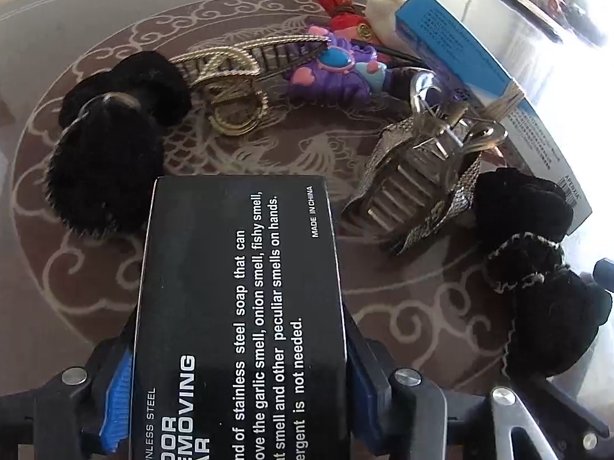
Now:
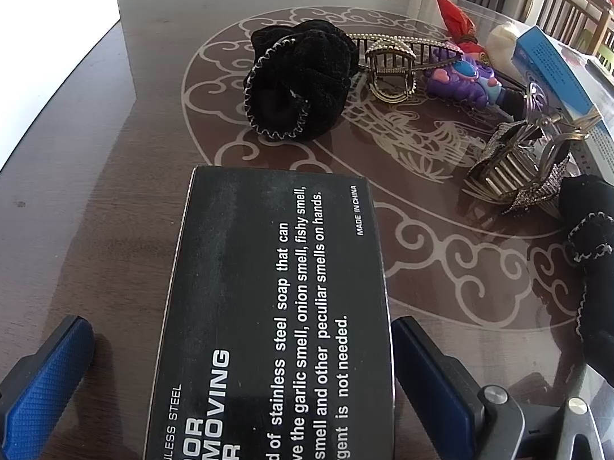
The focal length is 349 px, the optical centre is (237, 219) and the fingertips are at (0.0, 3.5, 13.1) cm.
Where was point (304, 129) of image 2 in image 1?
[122, 228]
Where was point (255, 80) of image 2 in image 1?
[54, 171]
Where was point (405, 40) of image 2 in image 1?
[253, 45]
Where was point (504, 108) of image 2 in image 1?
[393, 93]
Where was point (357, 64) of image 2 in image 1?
[188, 105]
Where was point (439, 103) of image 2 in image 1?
[308, 109]
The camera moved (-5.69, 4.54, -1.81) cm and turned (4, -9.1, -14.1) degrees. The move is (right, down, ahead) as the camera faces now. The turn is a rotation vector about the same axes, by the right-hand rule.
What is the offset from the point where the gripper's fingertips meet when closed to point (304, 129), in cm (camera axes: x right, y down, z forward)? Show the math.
Match in image 1: (122, 228)
Lens distortion: small
Corrected for the turn = (122, 228) rotated by (-4, 9.1, 14.1) degrees = (179, 231)
Disparity in x = 179 - 304 = -125 px
Pixels from centre = 179 - 237 = -58 px
Depth = (focal length * move right - pixels from centre * move ahead) / disparity = (349 * (-5.69) - (-58) * (-1.81)) / (-125) = (-1985.81 - 104.98) / (-125) = -2090.79 / (-125) = 16.7 cm
Right of the camera ≈ 3.3 cm
Down from the camera ≈ -4.5 cm
From the fingertips = (right, down, depth) - fingertips = (3.3, -4.5, 16.7) - (0.0, 3.5, 13.1) = (3.3, -8.0, 3.6) cm
Would the fingertips close on that exact spot? no
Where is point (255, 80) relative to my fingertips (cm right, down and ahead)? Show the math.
Match in image 1: (54, 171)
Lens distortion: too large to triangulate
Depth by eye ≈ 15.4 cm
Right of the camera ≈ 0.8 cm
Down from the camera ≈ -6.5 cm
From the fingertips = (right, down, depth) - fingertips = (0.8, -6.5, 15.4) - (0.0, 3.5, 13.1) = (0.8, -10.0, 2.3) cm
Would the fingertips close on that exact spot? no
